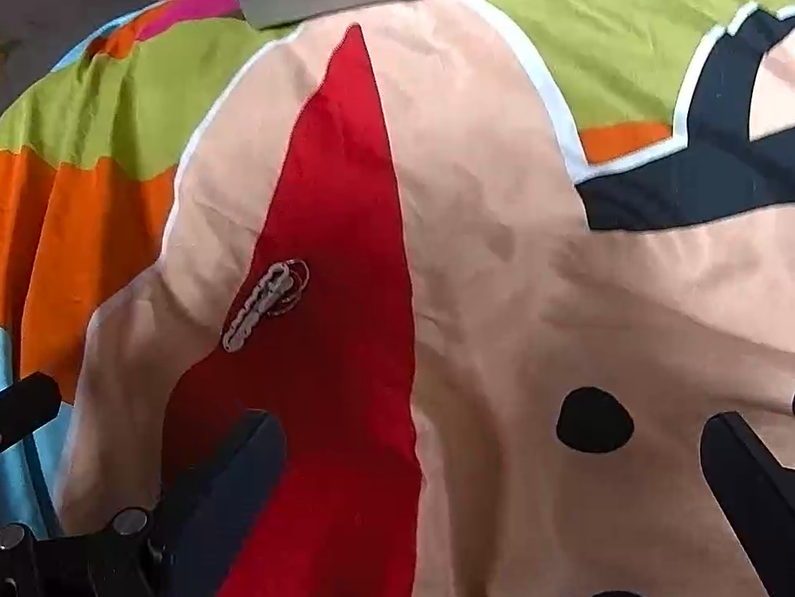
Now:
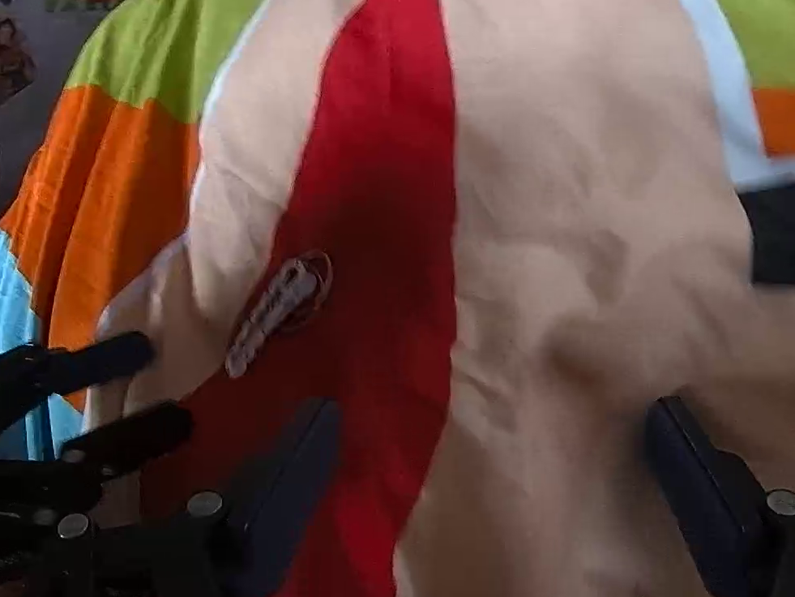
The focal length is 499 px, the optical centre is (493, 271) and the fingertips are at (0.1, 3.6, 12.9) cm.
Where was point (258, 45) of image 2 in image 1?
[229, 115]
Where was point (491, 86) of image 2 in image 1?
[417, 146]
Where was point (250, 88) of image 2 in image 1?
[224, 146]
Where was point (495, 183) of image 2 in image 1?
[425, 203]
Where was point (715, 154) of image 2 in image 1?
[559, 168]
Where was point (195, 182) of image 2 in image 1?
[169, 218]
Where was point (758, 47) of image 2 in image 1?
[580, 108]
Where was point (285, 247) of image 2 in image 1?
[264, 259]
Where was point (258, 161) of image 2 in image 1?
[234, 199]
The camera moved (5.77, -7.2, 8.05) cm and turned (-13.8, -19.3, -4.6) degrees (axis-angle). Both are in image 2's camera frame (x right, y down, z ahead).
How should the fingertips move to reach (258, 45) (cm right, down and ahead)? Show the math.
Same point in image 1: (229, 115)
Lens distortion: significant, but it mostly cancels in the depth
With the camera's turn undone = (229, 115) rotated by (13.8, 19.3, 4.6) degrees = (419, -19)
Disparity in x = 419 - 258 = 161 px
Pixels from centre = 419 - 493 = -74 px
Depth = (focal length * move right - pixels from centre * move ahead) / disparity = (499 * 5.77 - (-74) * 8.05) / 161 = (2879.23 - (-595.7)) / 161 = 3474.93 / 161 = 21.6 cm
Right of the camera ≈ -12.1 cm
Down from the camera ≈ -11.6 cm
From the fingertips = (right, down, depth) - fingertips = (-12.1, -11.6, 21.6) - (0.1, 3.6, 12.9) = (-12.2, -15.2, 8.7) cm
Would the fingertips close on that exact spot? no
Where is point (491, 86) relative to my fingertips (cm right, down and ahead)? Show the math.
Same point in image 1: (417, 146)
Lens distortion: small
With the camera's turn undone = (417, 146) rotated by (13.8, 19.3, 4.6) degrees = (605, 5)
Disparity in x = 605 - 491 = 114 px
Pixels from centre = 605 - 493 = 112 px
Depth = (focal length * move right - pixels from centre * move ahead) / disparity = (499 * 5.77 - 112 * 8.05) / 114 = (2879.23 - 901.6) / 114 = 1977.63 / 114 = 17.3 cm
Right of the camera ≈ -0.1 cm
Down from the camera ≈ -6.8 cm
From the fingertips = (right, down, depth) - fingertips = (-0.1, -6.8, 17.3) - (0.1, 3.6, 12.9) = (-0.2, -10.4, 4.4) cm
Would the fingertips close on that exact spot? no
